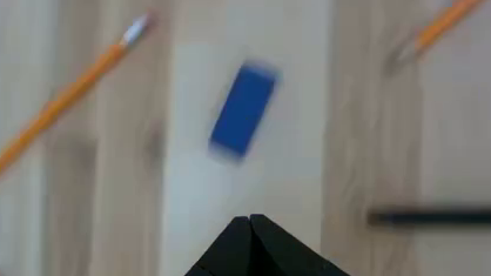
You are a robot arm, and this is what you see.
Only counting the approach direction, the blue eraser is forward of the fingertip plane by 10.2 centimetres.
Measured from the fingertips in the gripper frame, the orange pencil at pixel <438, 22> lies 9.8 centimetres to the right, 5.8 centimetres up and 9.7 centimetres forward.
I need to move sideways to line up with the blue eraser, and the move is 1.0 centimetres to the right.
